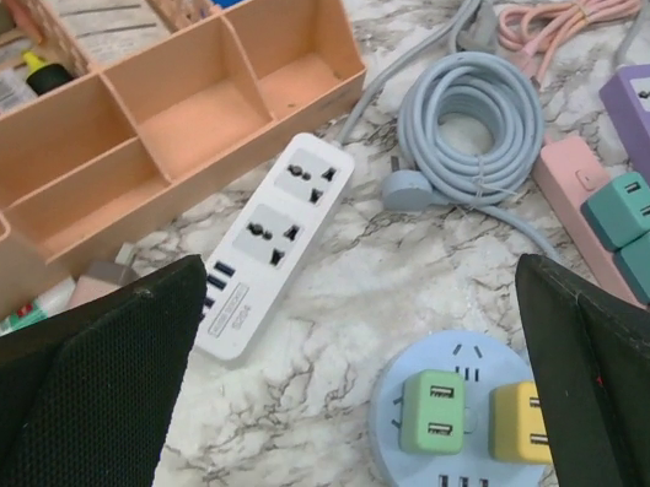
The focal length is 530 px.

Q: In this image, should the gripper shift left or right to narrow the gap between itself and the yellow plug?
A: right
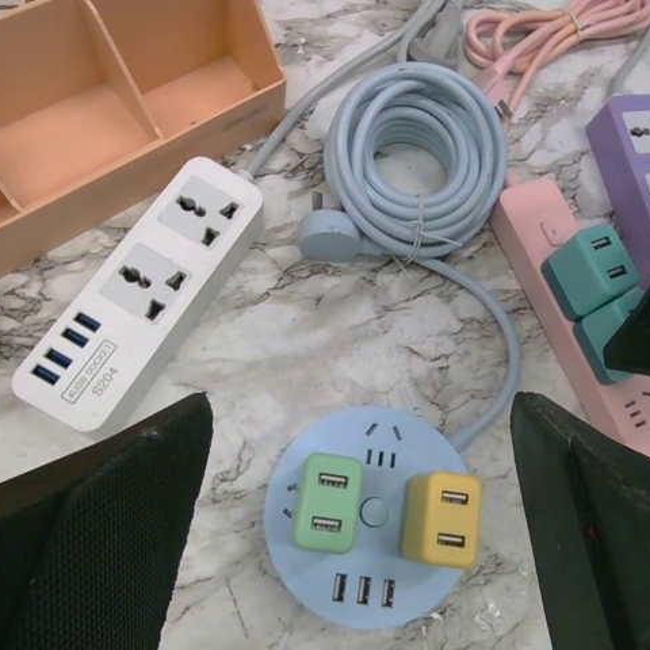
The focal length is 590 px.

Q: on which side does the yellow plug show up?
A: right
